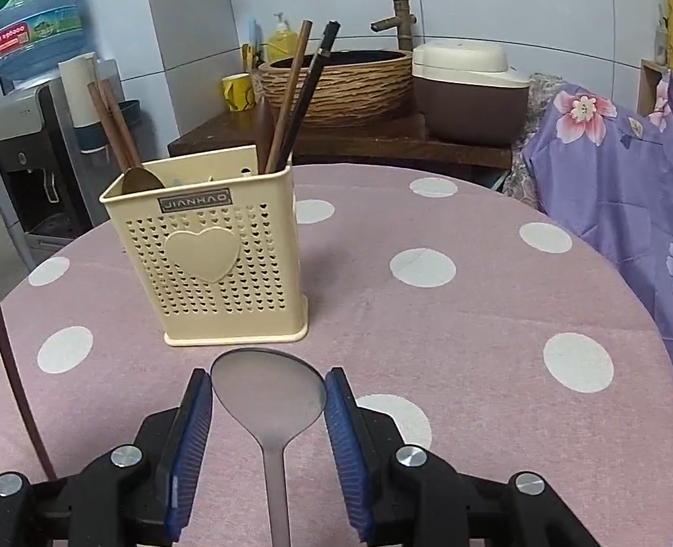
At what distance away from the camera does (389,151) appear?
0.781 m

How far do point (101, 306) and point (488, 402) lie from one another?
1.319 ft

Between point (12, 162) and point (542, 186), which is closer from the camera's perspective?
point (542, 186)

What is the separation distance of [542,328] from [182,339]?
33.4 centimetres

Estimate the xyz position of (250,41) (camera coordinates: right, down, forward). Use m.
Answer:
(-0.245, -0.741, 1.118)

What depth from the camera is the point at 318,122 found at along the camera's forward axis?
2.778 ft

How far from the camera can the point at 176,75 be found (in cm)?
90.9

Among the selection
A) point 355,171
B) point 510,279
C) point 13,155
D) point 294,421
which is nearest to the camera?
point 294,421

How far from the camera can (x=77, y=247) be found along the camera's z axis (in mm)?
517

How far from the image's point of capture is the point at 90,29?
0.808 metres

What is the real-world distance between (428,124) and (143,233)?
0.644 m

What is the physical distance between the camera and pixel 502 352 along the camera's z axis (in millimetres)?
323

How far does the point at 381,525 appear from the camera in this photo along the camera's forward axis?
6.7cm

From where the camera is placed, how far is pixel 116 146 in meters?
0.291

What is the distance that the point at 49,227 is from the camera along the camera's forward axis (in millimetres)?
931

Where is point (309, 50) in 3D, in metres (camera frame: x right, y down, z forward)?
(-0.060, -0.685, 1.115)

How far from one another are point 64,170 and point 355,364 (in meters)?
0.858

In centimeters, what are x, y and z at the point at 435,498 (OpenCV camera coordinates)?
(2.1, 4.3, 6.9)

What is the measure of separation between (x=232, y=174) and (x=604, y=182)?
66.8 cm

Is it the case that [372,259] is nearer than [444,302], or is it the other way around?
[444,302]

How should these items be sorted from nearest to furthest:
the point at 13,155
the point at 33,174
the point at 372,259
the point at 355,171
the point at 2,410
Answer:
the point at 2,410 < the point at 372,259 < the point at 355,171 < the point at 13,155 < the point at 33,174

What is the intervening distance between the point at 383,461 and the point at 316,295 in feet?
1.043
